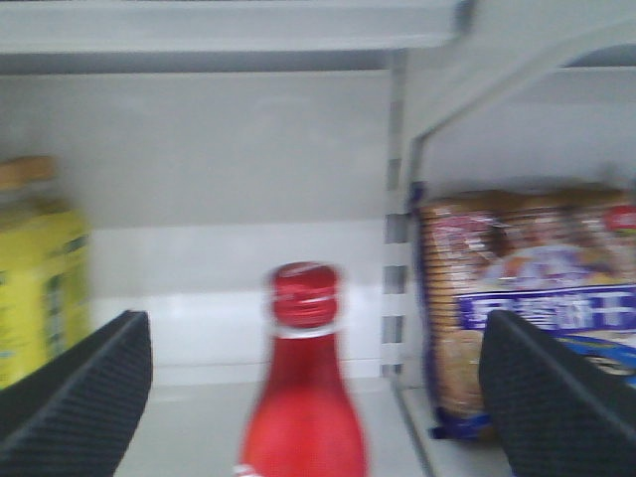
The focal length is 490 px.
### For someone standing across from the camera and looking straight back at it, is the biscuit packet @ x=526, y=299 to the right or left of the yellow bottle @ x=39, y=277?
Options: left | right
left

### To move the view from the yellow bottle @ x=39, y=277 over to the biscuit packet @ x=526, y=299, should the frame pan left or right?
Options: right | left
right

